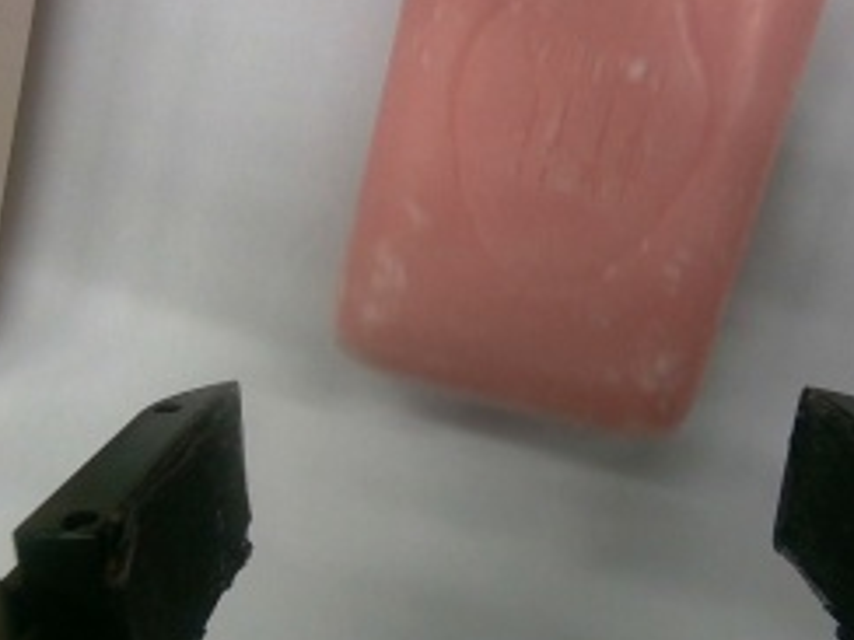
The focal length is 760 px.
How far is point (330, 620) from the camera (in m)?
0.144
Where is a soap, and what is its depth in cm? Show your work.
Pixel: (582, 190)
Opposite edges: (374, 127), (753, 213)
Size in pixels = √((753 − 374)² + (213 − 127)²) = 389 px
Physical size ≈ 5.0 cm
Distance = focal length × physical size / size in pixels = 760 × 5.0 / 389 = 9.8 cm
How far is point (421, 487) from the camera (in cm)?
13.8
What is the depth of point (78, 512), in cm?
6.7
